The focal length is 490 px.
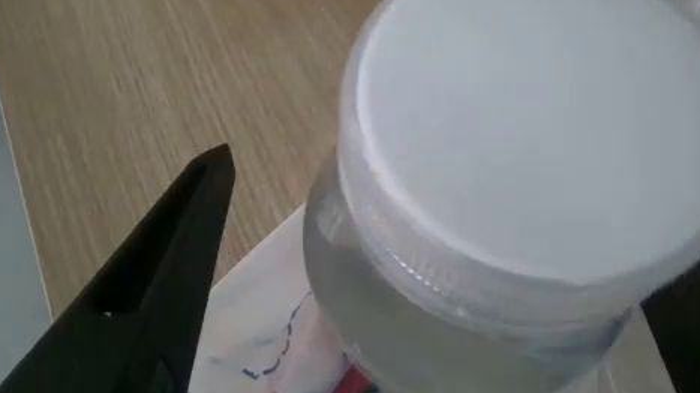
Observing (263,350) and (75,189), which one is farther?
(75,189)

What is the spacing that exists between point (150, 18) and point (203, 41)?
39 mm

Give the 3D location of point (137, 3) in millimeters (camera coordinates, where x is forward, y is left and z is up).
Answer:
(288, 124, 113)

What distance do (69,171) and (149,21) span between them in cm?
9.7

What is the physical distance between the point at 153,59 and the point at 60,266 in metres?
0.117

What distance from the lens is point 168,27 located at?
278 mm

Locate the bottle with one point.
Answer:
(537, 170)

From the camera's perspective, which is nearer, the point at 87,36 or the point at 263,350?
the point at 263,350

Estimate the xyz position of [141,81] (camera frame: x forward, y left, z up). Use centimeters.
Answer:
(26.4, 11.1, 6.1)

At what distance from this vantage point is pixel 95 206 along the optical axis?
237 mm

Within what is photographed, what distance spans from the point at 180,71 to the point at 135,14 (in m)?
0.054

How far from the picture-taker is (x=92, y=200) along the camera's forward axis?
0.238m

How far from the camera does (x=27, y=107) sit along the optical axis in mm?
265

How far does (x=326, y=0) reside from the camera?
27.5 cm

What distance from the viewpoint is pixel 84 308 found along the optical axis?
0.253 feet

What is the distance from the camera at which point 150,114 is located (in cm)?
25.5

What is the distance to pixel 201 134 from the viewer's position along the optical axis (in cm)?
24.6
